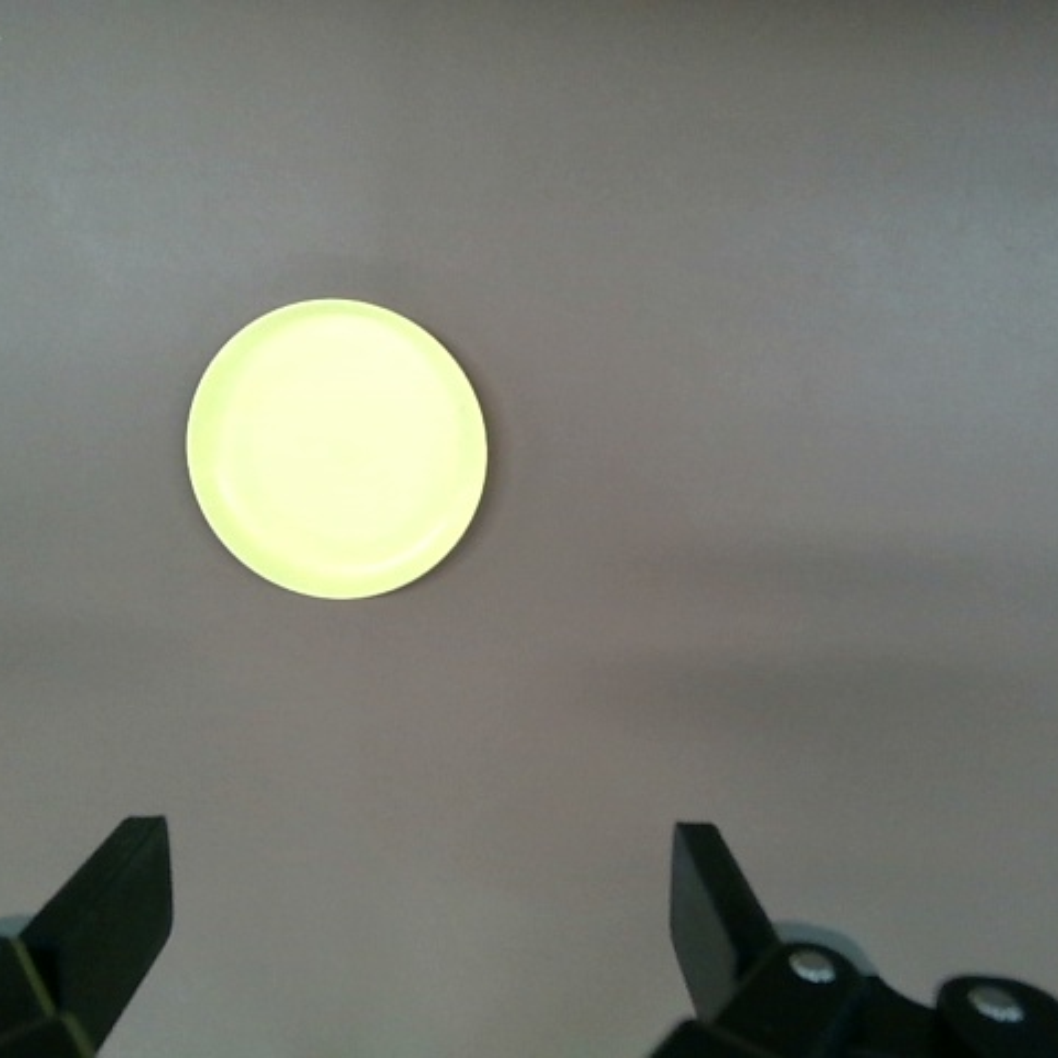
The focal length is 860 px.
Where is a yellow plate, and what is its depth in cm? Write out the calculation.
Location: (338, 439)
Edge pixels: (188, 449), (486, 449)
Apparent size = 486 - 188 = 298 px
Physical size ~ 18.5 cm
Distance = focal length * physical size / apparent size = 860 * 18.5 / 298 = 53.4 cm
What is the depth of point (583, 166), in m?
0.508
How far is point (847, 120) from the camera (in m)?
0.502
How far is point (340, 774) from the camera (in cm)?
58.0
